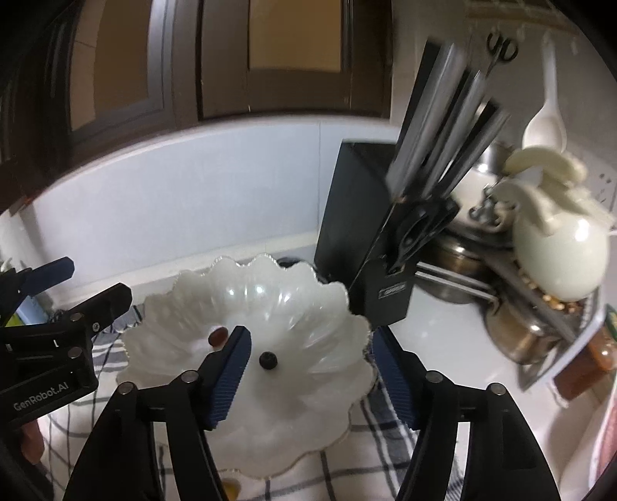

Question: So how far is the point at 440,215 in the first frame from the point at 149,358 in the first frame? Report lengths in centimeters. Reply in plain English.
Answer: Somewhere around 35.4 centimetres.

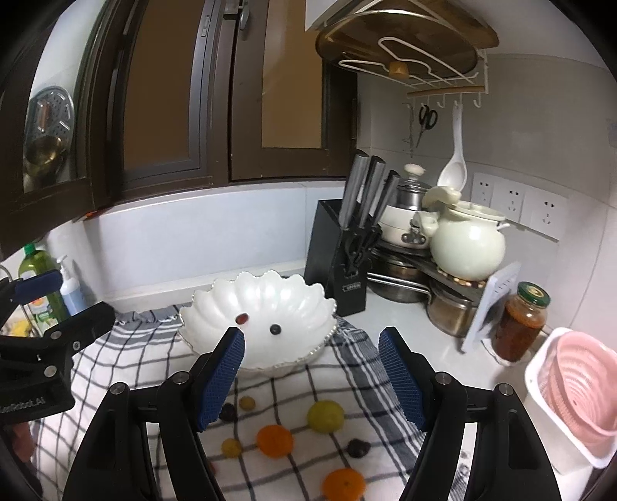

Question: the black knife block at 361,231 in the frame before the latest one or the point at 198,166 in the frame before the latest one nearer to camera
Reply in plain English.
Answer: The black knife block at 361,231 in the frame before the latest one, it seems.

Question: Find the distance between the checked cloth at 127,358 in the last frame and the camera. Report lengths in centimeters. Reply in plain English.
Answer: Roughly 32.9 centimetres from the viewpoint.

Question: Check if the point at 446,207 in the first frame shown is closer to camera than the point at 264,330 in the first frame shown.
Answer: yes

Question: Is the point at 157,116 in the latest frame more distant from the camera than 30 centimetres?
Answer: yes

